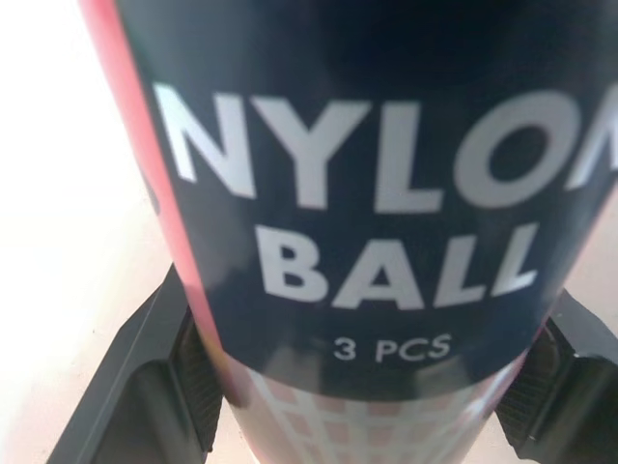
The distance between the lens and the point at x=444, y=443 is 62 mm.
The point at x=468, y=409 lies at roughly 58 mm from the camera.
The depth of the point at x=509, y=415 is 66 mm.
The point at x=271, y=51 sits 34 mm from the camera.
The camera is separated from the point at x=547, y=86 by 36 mm.
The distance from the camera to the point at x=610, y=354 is 55 mm.
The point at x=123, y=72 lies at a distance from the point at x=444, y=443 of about 72 mm.
